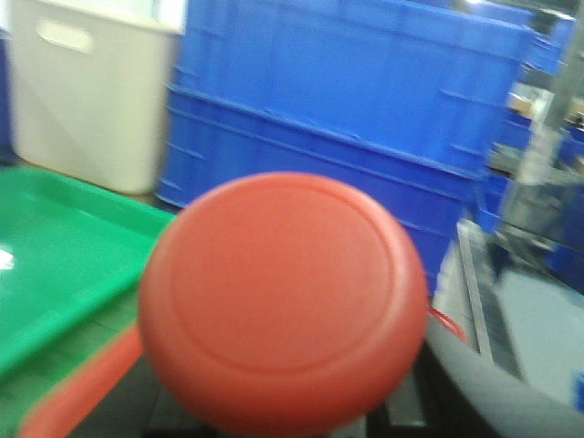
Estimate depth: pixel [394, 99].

Roughly 0.516m from the viewpoint.

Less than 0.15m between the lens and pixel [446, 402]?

yes

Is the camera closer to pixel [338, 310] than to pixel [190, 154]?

yes

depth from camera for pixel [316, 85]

Roughly 0.538m.

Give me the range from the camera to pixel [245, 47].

About 0.550m.

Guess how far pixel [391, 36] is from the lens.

Pixel [391, 36] sits about 0.500m away.

